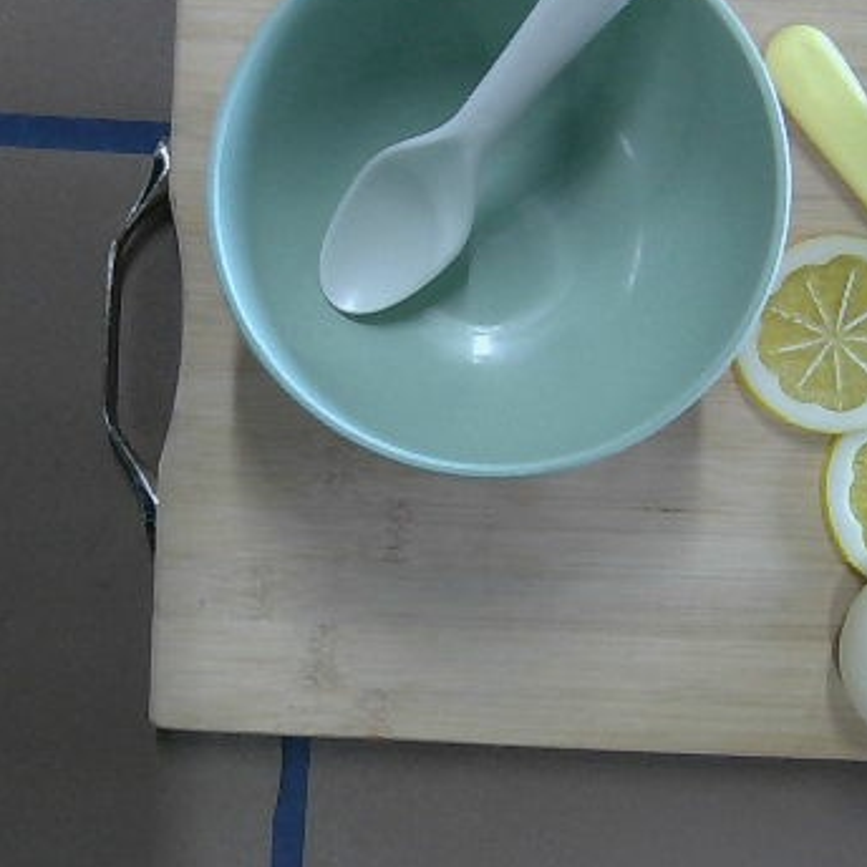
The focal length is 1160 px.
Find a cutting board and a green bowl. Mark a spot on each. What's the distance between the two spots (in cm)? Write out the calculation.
Cutting board: at (384, 636), depth ≈ 34.9 cm
Green bowl: at (500, 185), depth ≈ 32.6 cm
Gap in the image plane ≈ 13.3 cm
Depth gap = 34.9 − 32.6 = 2.3 cm
Total distance = √(gap in the image plane² + depth gap²) = √(13.3² + 2.3²) = 13.5 cm
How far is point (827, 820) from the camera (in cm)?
35.9
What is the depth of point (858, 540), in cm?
34.8
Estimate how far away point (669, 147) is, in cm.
30.5
